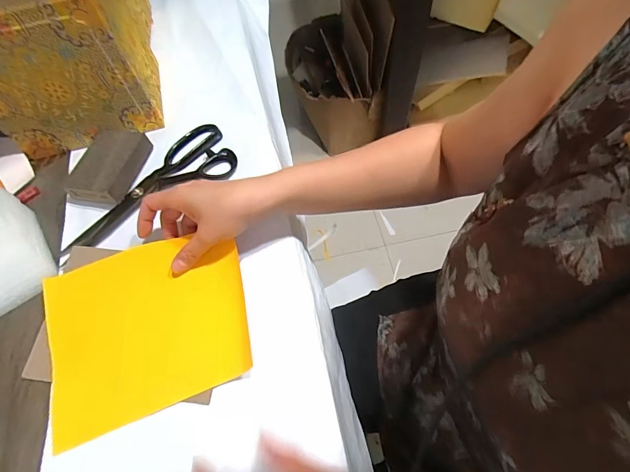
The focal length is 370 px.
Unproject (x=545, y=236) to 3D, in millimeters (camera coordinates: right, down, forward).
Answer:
(122, 0, 194)

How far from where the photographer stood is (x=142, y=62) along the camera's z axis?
0.496 metres

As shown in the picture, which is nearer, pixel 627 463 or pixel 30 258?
pixel 627 463

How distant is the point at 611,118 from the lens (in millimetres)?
176

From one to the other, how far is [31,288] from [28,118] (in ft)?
0.696

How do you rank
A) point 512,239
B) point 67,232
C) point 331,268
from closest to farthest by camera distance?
1. point 512,239
2. point 67,232
3. point 331,268

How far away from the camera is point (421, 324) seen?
44.8 cm

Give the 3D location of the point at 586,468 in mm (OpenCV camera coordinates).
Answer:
(134, 115, 181)

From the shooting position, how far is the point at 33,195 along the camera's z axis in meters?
0.476

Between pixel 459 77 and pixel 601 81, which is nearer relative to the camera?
pixel 601 81

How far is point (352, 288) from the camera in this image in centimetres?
118.0

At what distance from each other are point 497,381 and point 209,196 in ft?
0.927

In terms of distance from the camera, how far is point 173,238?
412 millimetres

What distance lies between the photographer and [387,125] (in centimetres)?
139.0

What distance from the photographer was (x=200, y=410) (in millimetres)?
341

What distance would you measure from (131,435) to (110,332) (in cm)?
10.1

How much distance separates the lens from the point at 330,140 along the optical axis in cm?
135.1

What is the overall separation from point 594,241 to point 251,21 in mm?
691

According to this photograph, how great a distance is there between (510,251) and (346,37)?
3.999 feet

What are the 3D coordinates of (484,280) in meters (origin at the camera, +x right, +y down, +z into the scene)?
(0.106, 0.028, 0.230)

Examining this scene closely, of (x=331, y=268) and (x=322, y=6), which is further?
(x=322, y=6)

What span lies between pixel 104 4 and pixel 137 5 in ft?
0.674

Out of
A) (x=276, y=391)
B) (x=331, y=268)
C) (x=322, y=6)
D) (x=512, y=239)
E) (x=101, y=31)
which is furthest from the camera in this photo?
(x=322, y=6)
